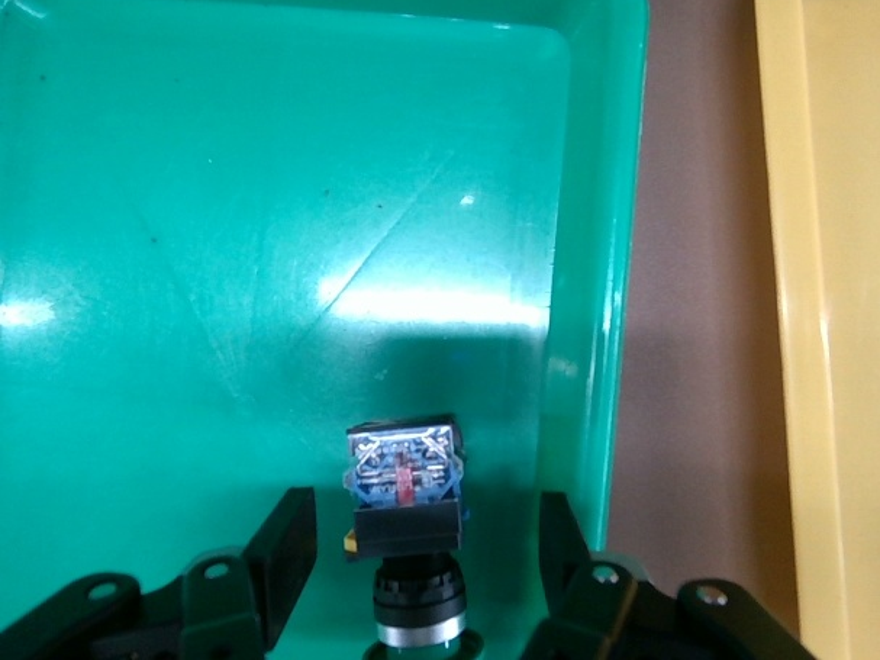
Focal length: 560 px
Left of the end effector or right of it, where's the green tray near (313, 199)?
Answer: left
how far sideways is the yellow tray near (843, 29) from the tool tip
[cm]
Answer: right: 14.7 cm
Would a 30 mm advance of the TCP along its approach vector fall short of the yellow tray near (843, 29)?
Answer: yes
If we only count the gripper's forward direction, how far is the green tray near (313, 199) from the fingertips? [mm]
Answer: about 50 mm
